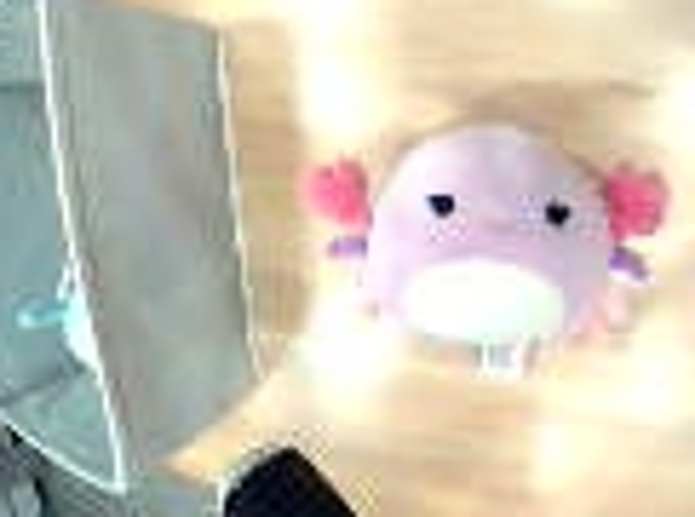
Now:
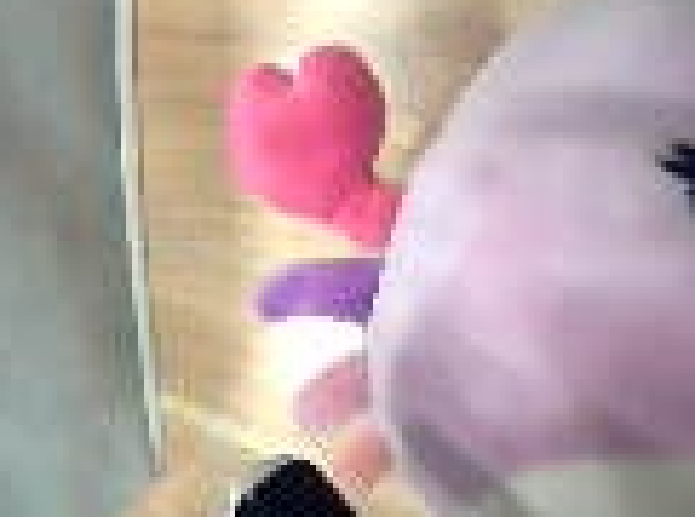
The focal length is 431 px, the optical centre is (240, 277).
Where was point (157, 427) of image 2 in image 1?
[254, 352]
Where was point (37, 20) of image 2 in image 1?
[192, 126]
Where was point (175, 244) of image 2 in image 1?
[265, 239]
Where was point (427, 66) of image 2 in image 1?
[386, 148]
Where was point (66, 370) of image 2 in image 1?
[213, 310]
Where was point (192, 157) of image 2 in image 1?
[274, 193]
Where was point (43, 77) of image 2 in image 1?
[197, 156]
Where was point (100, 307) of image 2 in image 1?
[227, 276]
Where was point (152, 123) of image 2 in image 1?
[249, 175]
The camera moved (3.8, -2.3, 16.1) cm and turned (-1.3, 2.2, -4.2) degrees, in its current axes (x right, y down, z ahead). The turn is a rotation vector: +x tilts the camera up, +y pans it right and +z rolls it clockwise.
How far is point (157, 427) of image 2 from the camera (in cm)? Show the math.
Match in image 1: (254, 352)
Lens distortion: too large to triangulate
Estimated depth ≈ 22.5 cm
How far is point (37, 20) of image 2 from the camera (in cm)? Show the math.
Match in image 1: (192, 126)
Lens distortion: too large to triangulate
Estimated depth ≈ 13.6 cm
